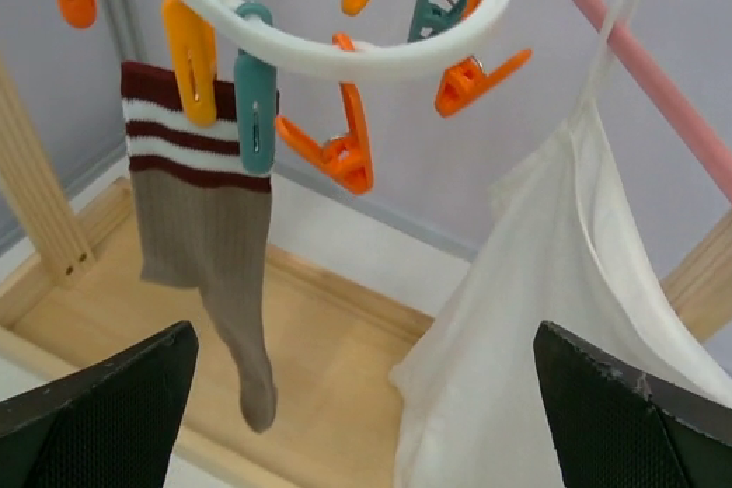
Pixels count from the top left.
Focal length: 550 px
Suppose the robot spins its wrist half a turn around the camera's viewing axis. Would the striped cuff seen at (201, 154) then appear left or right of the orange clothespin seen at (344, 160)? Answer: right
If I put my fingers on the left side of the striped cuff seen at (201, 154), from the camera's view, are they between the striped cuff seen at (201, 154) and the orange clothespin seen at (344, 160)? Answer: no
